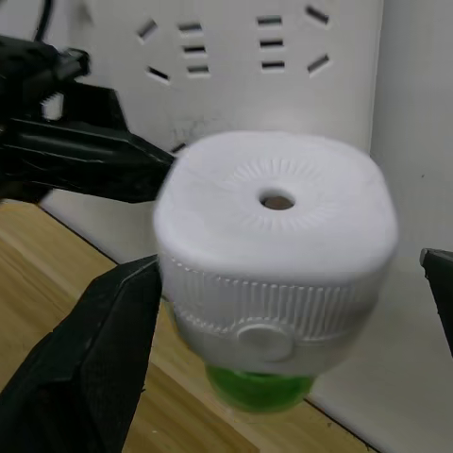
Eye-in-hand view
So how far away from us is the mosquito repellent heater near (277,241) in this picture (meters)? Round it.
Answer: 0.08 meters
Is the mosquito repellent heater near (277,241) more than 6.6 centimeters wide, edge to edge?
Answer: no
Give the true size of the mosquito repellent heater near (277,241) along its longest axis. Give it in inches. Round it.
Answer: 3 inches
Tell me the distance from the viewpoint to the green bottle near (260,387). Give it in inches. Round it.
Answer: 4 inches
